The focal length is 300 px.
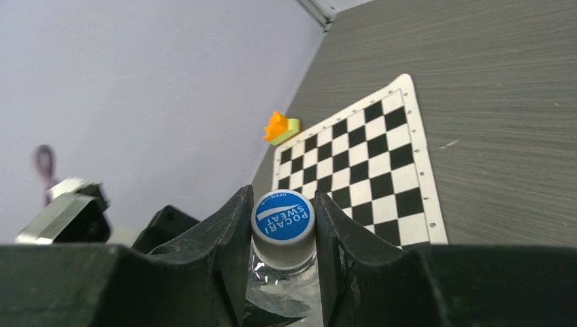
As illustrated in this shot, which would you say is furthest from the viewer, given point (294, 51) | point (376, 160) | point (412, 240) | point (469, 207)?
point (294, 51)

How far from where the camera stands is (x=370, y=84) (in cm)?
55.2

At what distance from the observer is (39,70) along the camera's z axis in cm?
53.2

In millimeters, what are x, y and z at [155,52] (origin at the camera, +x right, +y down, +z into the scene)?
(-290, -240, 629)

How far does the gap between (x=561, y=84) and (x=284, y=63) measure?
1.981 ft

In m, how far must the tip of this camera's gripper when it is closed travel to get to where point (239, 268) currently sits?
0.05

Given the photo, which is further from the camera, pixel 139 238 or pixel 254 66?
pixel 254 66

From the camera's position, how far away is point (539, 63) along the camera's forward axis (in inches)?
13.64

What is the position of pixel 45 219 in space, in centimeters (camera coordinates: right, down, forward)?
(-14.8, 3.3, 17.7)

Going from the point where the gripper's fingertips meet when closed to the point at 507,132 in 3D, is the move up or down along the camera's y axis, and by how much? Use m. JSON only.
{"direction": "up", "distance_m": 0.054}

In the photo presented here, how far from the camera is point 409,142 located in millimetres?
432

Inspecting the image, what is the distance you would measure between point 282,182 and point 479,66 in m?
0.40

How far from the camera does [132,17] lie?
1.949 ft

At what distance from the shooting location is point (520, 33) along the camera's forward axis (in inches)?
14.91

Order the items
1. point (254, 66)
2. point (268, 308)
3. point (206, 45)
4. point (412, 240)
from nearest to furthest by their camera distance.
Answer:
point (268, 308) < point (412, 240) < point (206, 45) < point (254, 66)

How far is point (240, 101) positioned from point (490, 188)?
0.58 m

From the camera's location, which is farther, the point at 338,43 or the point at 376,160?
the point at 338,43

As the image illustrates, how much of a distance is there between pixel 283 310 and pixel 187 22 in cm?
66.0

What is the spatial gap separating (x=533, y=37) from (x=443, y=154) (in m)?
0.18

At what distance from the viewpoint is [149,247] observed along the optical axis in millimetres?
215

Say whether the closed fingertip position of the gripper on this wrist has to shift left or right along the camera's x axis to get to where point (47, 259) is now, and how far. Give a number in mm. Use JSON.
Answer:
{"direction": "left", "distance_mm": 25}

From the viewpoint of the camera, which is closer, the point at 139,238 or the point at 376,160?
the point at 139,238

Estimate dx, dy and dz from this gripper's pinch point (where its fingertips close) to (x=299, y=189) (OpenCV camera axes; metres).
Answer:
(0.020, 0.032, 0.423)

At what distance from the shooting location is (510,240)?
0.29m

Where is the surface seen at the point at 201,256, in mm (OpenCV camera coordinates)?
(-20, 21, 66)

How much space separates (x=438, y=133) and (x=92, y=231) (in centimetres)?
40.8

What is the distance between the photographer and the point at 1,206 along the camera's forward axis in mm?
535
